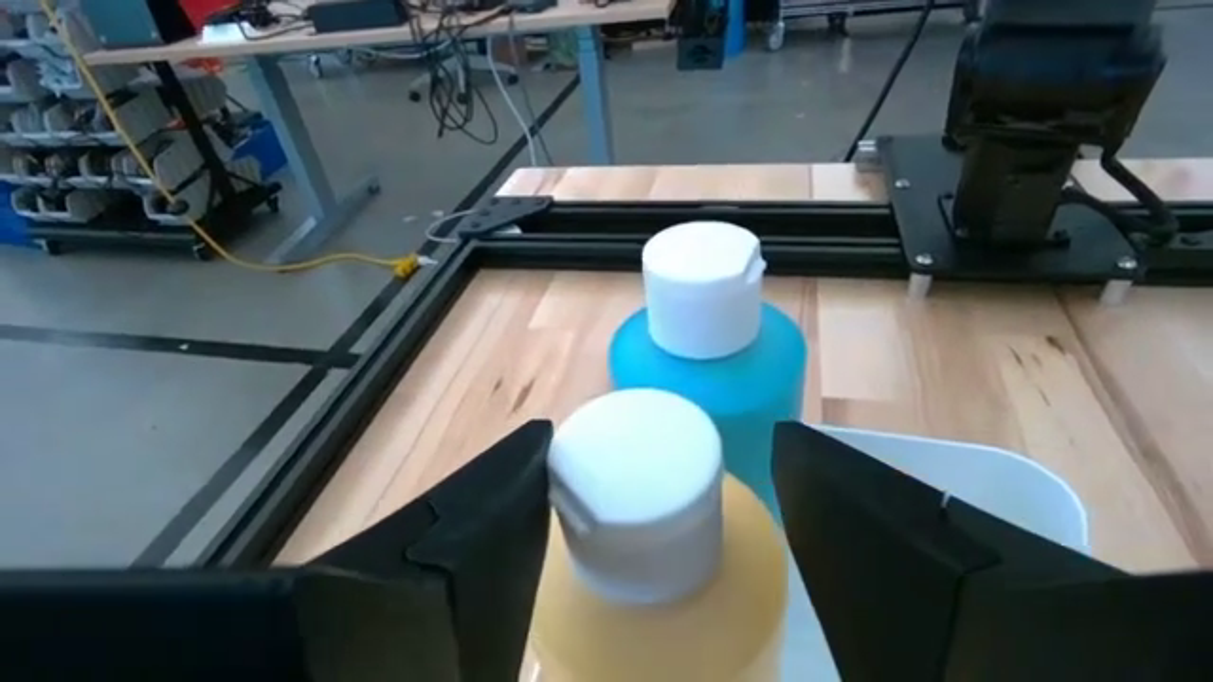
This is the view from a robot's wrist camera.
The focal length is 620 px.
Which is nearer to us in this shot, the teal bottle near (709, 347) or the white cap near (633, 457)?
The white cap is the nearer one.
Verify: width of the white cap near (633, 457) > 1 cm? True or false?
true
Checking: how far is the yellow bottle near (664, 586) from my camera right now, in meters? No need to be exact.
It's 0.09 m away.
